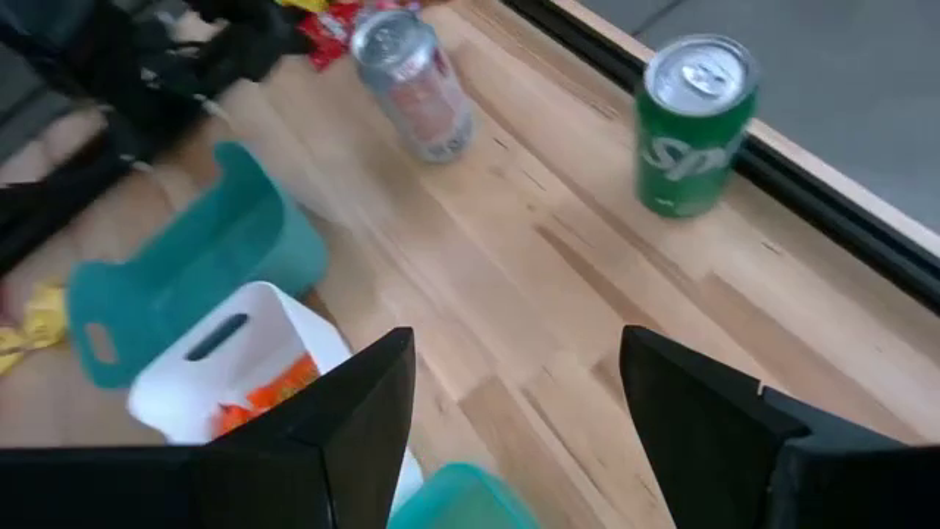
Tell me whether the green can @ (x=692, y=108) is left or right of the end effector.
Right.
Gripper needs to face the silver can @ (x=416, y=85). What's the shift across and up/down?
5.7 cm left and 5.6 cm up.
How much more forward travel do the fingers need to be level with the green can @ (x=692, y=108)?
17.1 cm.
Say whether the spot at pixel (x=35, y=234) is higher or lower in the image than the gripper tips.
Higher.
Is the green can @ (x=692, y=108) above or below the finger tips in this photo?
Above.
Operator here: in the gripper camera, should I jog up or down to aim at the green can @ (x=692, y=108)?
Up.
